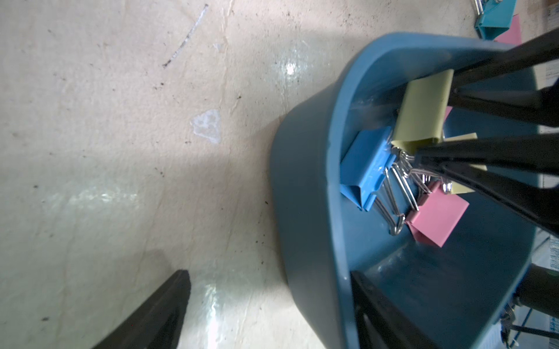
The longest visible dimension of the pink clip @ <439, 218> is 0.05 m.
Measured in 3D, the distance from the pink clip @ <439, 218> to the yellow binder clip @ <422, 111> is 0.11 m.
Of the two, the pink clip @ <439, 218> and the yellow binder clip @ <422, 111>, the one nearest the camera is the yellow binder clip.
